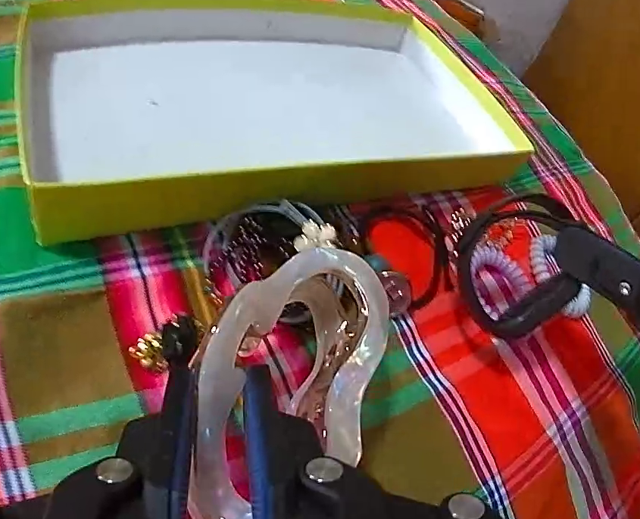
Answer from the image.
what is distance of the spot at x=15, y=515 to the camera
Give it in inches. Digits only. 2.2
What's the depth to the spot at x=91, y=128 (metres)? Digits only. 0.194
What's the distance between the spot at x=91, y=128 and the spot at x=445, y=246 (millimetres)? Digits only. 184
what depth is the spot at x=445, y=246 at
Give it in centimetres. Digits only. 23.4
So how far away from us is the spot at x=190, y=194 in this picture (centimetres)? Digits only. 16.6
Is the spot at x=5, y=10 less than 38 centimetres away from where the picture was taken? Yes.
